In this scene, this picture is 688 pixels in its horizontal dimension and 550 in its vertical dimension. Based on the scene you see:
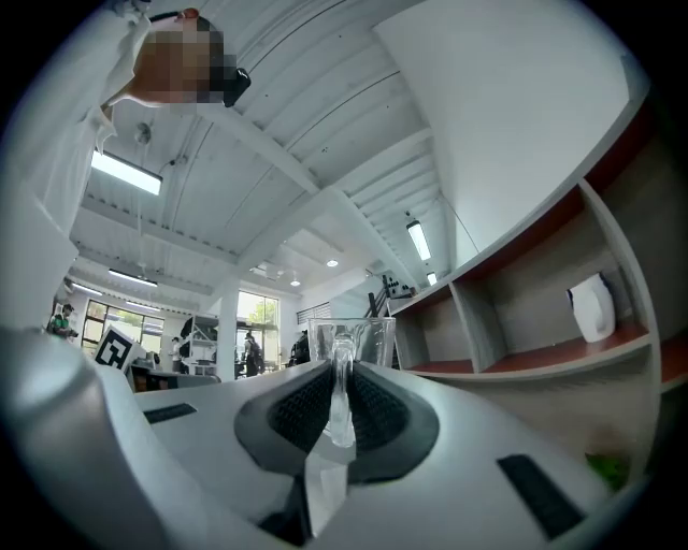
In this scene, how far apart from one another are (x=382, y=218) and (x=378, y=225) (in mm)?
138

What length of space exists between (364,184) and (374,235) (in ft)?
2.751

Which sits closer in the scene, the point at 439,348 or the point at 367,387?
the point at 367,387

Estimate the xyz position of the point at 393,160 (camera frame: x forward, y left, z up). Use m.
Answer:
(1.548, -0.560, 1.348)

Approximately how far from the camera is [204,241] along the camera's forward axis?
215.3 cm

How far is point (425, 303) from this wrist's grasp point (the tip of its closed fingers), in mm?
473

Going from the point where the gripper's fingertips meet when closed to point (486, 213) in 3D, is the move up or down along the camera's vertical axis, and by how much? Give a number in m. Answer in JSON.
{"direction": "up", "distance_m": 0.567}

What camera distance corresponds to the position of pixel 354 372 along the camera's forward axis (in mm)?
98

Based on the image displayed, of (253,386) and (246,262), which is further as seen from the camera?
(246,262)

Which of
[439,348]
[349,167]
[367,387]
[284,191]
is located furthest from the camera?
[284,191]

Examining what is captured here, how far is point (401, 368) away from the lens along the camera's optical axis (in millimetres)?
519

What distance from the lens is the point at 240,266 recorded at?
100.45 inches

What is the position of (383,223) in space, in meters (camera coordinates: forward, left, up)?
(2.481, -0.623, 0.898)

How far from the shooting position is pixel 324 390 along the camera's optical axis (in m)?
0.092

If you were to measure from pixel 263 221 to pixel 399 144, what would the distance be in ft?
6.287

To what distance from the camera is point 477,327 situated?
0.288 meters

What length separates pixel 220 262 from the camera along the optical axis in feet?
8.121

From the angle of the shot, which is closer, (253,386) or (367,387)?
(253,386)

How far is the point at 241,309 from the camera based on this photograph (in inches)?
174.31

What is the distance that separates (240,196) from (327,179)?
1077 millimetres

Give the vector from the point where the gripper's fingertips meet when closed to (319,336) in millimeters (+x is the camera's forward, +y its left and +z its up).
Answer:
(9, 11, 11)

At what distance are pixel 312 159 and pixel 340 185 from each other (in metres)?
0.402

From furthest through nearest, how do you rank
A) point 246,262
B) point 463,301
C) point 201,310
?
point 201,310
point 246,262
point 463,301

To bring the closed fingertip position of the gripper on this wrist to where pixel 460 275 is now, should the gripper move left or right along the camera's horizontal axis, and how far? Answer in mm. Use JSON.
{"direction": "right", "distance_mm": 260}

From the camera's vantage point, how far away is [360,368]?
97 mm

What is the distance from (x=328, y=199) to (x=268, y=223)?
1.031 metres

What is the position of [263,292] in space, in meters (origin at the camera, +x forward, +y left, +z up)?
(5.028, 2.645, -0.418)
